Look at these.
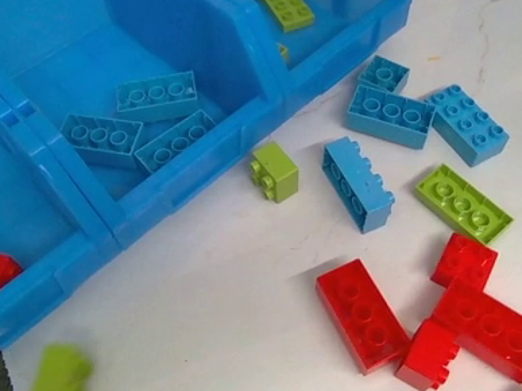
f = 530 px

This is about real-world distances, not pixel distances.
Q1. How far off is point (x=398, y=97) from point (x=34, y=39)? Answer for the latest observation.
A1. about 315 millimeters

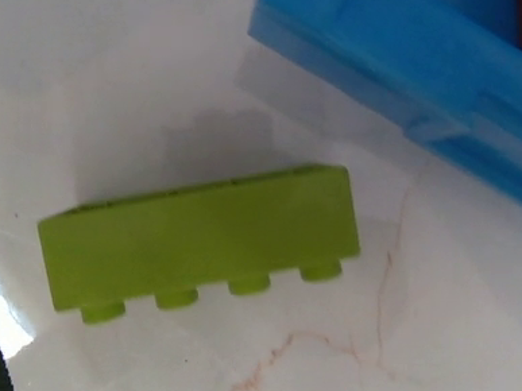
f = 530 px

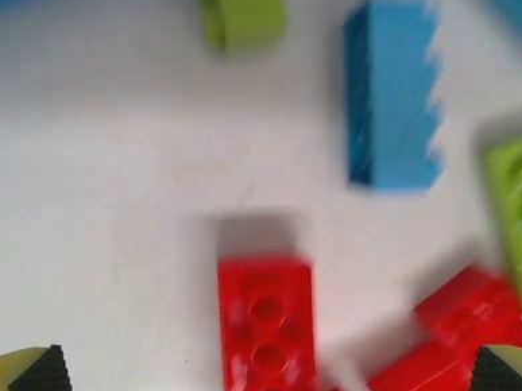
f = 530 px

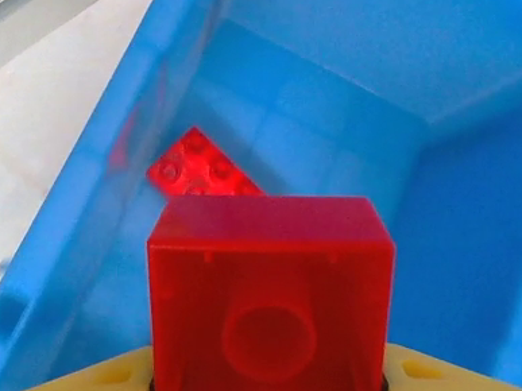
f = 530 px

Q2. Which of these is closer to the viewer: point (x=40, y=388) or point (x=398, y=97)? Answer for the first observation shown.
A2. point (x=40, y=388)

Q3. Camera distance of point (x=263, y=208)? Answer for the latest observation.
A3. about 79 millimeters

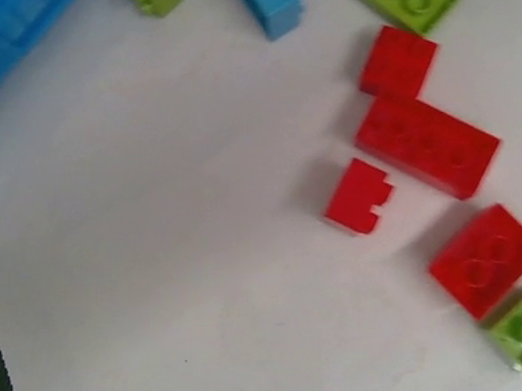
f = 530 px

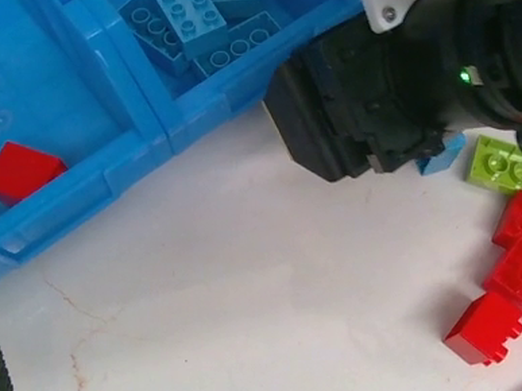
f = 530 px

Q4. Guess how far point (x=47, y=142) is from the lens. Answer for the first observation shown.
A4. about 292 millimeters

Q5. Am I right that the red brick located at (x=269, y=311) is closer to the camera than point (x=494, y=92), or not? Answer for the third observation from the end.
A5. yes

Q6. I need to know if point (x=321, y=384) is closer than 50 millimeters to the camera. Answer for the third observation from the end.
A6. no

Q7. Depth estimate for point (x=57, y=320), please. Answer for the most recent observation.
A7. about 312 millimeters

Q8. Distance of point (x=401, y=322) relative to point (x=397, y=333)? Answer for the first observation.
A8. about 25 millimeters

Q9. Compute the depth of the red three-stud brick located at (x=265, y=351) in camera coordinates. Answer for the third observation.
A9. about 180 millimeters

